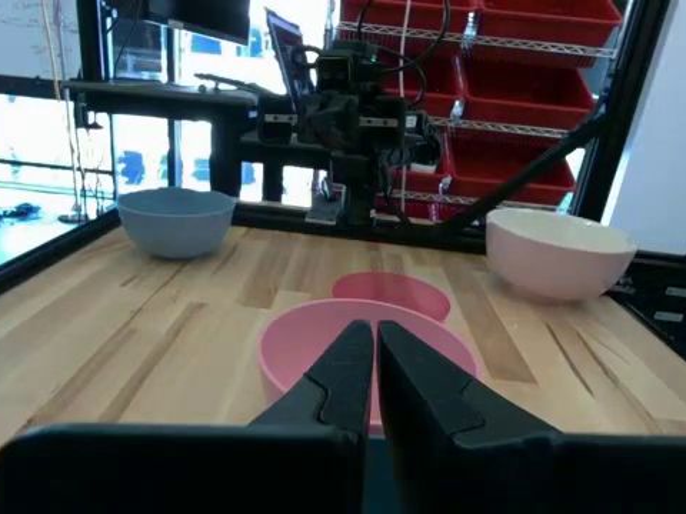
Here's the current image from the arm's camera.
- The surface at <183, 394> is how far from the camera?
- roughly 34.8 cm
- Which sits in front relative to the camera, the surface at <140, 301> or the surface at <489, 244>?
- the surface at <140, 301>
- Estimate the camera's range to the surface at <633, 246>.
- roughly 58.9 cm
- Is the surface at <440, 426> less than 3 cm away from where the picture was taken? Yes or no?
- no
- What distance separates the surface at <63, 24> from the camera?
- roughly 261.1 cm
- Range to the surface at <209, 100>?
- roughly 104.4 cm
- how far is it the surface at <183, 394> to the surface at <440, 426>
- roughly 32.6 cm
- In the actual world, the surface at <489, 244> is how far from the surface at <63, 24>?
- roughly 299.2 cm
